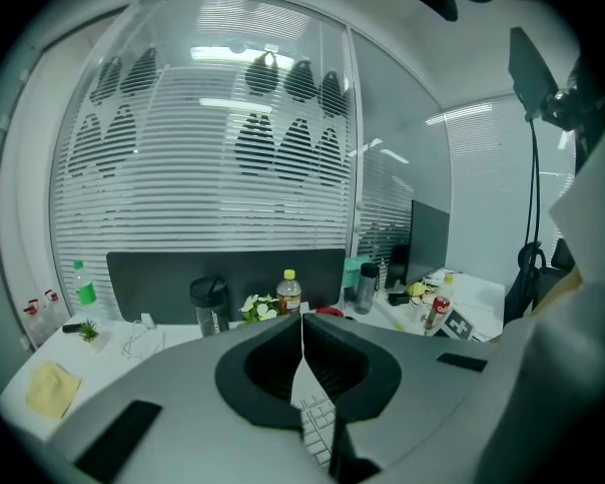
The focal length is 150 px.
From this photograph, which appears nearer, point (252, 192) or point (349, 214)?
point (252, 192)

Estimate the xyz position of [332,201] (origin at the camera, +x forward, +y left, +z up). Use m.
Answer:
(0.576, -0.116, 0.157)

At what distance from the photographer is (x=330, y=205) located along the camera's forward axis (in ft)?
1.884

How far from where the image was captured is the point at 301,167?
1.696 feet

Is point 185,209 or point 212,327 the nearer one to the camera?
point 212,327

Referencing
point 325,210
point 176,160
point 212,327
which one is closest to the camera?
point 212,327

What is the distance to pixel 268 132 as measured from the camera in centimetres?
44.8

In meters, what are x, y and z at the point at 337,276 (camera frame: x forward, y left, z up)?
(0.558, -0.131, -0.129)

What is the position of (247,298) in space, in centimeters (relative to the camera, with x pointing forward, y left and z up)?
(39.0, 15.1, -15.6)

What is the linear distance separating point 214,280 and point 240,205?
23.7 cm

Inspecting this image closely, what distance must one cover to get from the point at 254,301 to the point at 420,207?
711mm

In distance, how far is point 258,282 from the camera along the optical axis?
0.439 metres

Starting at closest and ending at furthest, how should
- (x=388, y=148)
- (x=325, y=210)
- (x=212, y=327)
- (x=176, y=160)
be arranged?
(x=212, y=327), (x=176, y=160), (x=325, y=210), (x=388, y=148)

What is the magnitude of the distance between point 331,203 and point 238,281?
0.429m

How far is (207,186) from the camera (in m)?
0.402

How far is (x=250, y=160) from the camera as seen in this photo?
445 millimetres

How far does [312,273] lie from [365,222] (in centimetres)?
35.0

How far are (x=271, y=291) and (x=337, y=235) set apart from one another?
328mm

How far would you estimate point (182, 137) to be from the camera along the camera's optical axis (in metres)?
0.335

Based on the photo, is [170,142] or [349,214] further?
[349,214]

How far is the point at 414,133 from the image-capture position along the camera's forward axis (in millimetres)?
724

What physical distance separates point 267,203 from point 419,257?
2.249ft

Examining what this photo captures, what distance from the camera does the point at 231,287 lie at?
40.7cm
